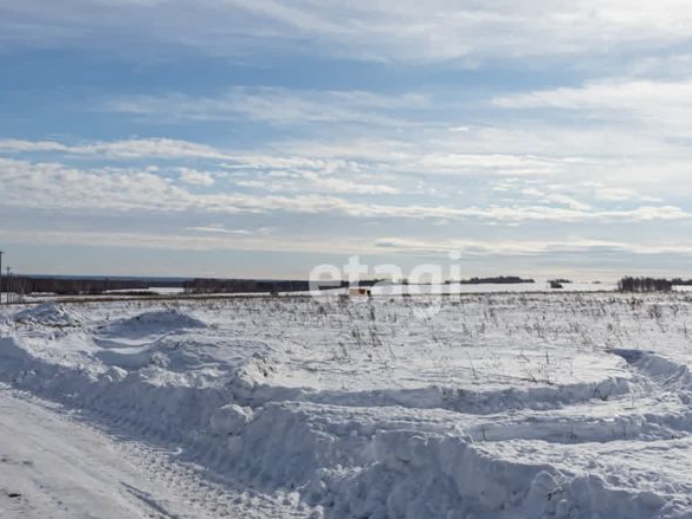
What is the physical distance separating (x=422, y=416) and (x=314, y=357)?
19.2 feet

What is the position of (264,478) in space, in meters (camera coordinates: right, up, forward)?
(-0.95, -2.57, 8.34)

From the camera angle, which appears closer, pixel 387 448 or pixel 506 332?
pixel 387 448

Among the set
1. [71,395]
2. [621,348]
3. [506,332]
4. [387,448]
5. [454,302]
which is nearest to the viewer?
[387,448]

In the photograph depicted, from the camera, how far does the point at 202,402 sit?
36.5 ft

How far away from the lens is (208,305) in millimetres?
39478

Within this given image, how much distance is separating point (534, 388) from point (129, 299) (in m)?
50.1

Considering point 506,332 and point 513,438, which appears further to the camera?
point 506,332

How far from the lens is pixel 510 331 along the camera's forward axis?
70.1ft

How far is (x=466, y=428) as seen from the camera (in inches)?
344

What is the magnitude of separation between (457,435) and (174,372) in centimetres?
721

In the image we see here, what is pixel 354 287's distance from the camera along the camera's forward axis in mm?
69506

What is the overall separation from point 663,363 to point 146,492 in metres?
9.93

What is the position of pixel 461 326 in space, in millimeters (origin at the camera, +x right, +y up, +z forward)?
(3834, -2240, 23336)

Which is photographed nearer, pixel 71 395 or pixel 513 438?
pixel 513 438

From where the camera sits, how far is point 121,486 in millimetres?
7881

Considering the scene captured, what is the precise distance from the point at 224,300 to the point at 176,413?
36.5m

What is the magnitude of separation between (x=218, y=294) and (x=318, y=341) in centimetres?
5076

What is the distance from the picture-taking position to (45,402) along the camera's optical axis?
13.1 metres

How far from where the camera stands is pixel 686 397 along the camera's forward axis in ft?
34.1

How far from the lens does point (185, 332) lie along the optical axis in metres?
20.7

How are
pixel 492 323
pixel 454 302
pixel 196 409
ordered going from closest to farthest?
pixel 196 409, pixel 492 323, pixel 454 302

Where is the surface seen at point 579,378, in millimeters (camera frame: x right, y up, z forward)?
(3866, -1987, 11591)
